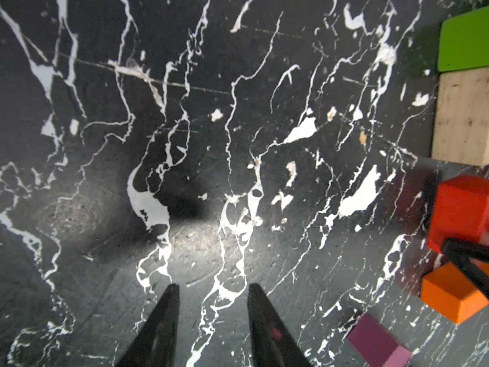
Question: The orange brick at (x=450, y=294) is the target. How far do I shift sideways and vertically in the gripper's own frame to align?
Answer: right: 21.2 cm; down: 8.1 cm

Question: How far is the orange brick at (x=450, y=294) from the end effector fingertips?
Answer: approx. 23.5 cm

